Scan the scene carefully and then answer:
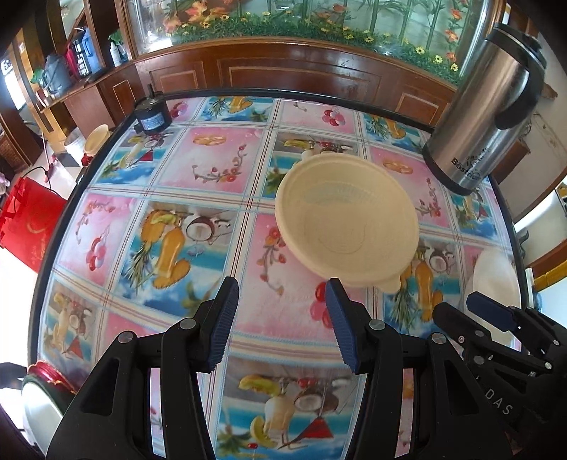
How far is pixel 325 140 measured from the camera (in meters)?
0.300

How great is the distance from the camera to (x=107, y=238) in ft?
0.706

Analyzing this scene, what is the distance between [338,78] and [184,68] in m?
0.760

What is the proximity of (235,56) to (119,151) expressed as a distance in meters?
0.813

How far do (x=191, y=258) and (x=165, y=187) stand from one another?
112 millimetres

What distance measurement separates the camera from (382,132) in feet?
1.063

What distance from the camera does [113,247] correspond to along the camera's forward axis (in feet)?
0.690

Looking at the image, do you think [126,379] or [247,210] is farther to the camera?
[247,210]

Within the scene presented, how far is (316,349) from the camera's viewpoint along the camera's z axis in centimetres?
17.5

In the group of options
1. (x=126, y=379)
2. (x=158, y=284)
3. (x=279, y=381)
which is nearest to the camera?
(x=126, y=379)

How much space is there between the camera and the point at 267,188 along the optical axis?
25.5cm

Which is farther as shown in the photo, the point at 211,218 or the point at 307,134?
the point at 307,134

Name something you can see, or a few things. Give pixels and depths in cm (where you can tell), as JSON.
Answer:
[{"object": "white plate", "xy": [496, 280]}, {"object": "red bag", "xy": [24, 226]}, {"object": "cream bowl", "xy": [346, 226], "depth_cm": 23.5}, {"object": "tall steel kettle", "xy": [492, 105]}]

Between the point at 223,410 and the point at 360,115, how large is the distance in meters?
0.463

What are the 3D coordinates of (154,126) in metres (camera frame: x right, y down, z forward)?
(-0.213, -0.177, 0.292)

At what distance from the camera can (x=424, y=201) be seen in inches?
10.26

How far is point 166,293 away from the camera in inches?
7.55

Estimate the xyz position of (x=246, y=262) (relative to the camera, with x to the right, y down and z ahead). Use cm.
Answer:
(-3.5, 3.1, 21.2)
